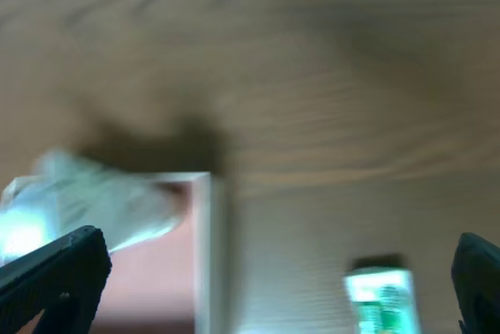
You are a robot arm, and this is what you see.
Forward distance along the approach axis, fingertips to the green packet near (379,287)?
20.0 cm
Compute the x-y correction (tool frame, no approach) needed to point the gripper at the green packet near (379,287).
right by 10.3 cm and down by 23.1 cm
